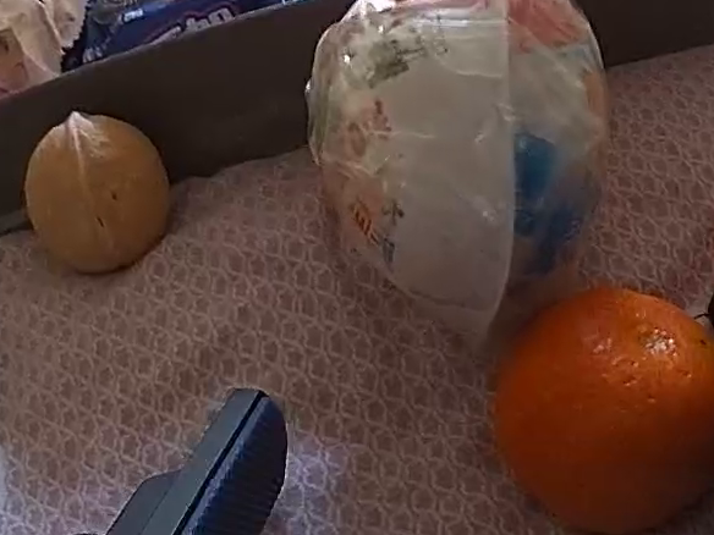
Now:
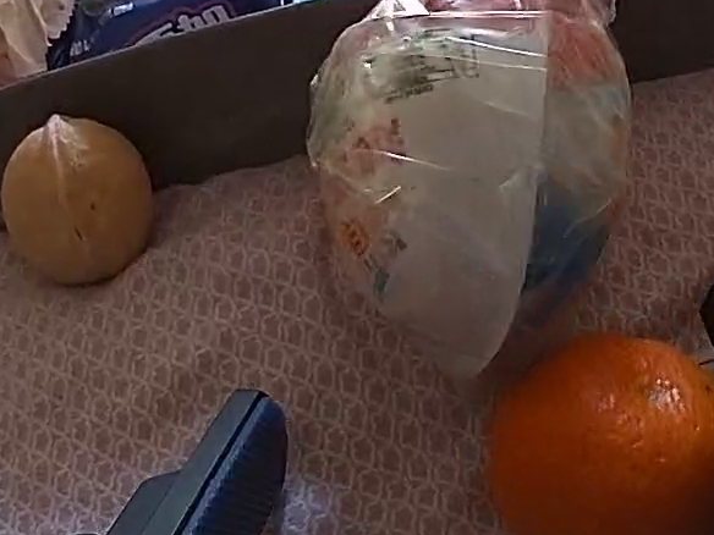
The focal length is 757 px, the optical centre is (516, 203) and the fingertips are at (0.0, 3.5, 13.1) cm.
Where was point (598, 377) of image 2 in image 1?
[596, 323]
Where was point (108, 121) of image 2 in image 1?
[124, 117]
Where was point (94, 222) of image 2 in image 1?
[115, 211]
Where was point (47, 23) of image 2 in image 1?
[59, 33]
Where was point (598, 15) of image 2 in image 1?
out of view
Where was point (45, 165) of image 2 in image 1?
[67, 158]
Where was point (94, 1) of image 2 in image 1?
[104, 10]
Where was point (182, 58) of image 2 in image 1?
[190, 58]
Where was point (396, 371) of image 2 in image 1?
[404, 337]
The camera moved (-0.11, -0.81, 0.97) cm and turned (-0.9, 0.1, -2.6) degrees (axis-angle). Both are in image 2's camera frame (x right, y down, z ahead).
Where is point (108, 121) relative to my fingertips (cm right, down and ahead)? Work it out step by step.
In image 1: (124, 117)
Lens distortion: noticeable, but triangulation still works here
Corrected for the turn = (124, 117) rotated by (0.9, -0.1, 2.6) degrees = (126, 87)
Disparity in y = 87 - 121 = -34 px
Pixels from centre = 87 - 203 = -116 px
Depth = (focal length · move down - pixels from centre · move ahead) / disparity = (757 · (-0.81) - (-116) · 0.97) / (-34) = (-613.17 - (-112.52)) / (-34) = -500.65 / (-34) = 14.7 cm
Right of the camera ≈ -8.9 cm
Down from the camera ≈ -1.8 cm
Offset = (right, down, depth) - fingertips = (-8.9, -1.8, 14.7) - (0.0, 3.5, 13.1) = (-8.9, -5.3, 1.6) cm
Is that point where the fingertips would close? no
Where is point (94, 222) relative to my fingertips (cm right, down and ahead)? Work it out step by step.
In image 1: (115, 211)
Lens distortion: too large to triangulate
Depth ≈ 12.8 cm
Right of the camera ≈ -8.0 cm
Down from the camera ≈ 0.4 cm
Offset = (right, down, depth) - fingertips = (-8.0, 0.4, 12.8) - (0.0, 3.5, 13.1) = (-8.0, -3.1, -0.3) cm
Is that point where the fingertips would close? no
